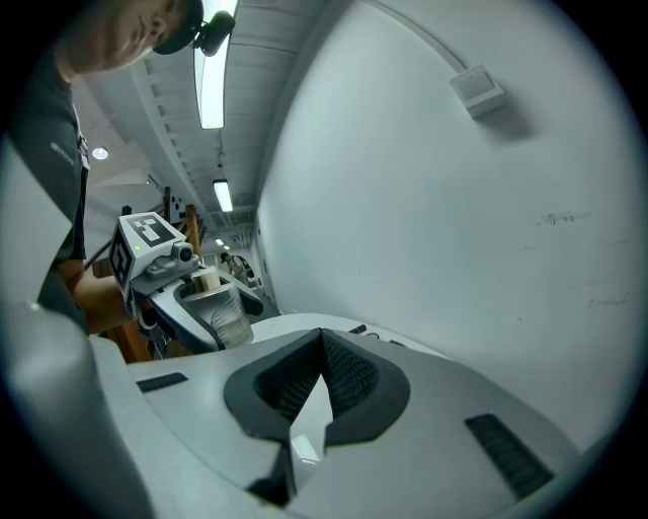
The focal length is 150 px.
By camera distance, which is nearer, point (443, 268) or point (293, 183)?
point (443, 268)

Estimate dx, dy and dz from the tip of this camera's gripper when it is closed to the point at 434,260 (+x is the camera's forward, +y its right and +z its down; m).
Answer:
(0.226, 0.282, -0.047)

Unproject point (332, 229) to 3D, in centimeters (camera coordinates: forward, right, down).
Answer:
(71.5, 3.9, -13.2)

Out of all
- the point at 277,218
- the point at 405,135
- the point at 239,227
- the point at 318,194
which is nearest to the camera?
the point at 405,135

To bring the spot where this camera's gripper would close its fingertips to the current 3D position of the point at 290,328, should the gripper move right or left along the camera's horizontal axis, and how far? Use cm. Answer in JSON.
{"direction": "left", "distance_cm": 15.7}

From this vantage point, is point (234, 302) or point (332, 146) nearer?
point (234, 302)

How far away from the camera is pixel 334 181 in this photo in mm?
623

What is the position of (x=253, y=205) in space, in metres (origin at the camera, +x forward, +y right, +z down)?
(3.092, -1.553, -1.149)

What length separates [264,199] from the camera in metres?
2.08

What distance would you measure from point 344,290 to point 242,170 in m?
2.41

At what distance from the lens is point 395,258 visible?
441 millimetres

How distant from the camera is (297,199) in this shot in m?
1.02

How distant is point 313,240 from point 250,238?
3.87m

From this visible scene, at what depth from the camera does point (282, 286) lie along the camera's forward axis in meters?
2.05

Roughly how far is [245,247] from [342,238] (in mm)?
4374

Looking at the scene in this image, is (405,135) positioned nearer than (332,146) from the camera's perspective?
Yes

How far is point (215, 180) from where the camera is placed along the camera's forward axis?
1655mm

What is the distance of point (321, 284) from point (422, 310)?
2.092 feet

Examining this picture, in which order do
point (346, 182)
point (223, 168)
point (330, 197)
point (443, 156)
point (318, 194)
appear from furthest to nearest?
1. point (223, 168)
2. point (318, 194)
3. point (330, 197)
4. point (346, 182)
5. point (443, 156)

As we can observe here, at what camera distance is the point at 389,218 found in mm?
430

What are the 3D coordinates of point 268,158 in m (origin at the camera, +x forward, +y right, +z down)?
(1.560, -0.653, -1.164)

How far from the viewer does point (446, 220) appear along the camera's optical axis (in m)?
0.29

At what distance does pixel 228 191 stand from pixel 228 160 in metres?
0.44

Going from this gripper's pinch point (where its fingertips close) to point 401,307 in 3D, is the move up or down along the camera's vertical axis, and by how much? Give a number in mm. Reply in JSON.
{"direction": "down", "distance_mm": 108}

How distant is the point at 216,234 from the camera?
3.75m

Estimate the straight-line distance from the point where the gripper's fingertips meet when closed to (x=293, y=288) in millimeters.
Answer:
1543

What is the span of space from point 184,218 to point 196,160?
5.198 ft
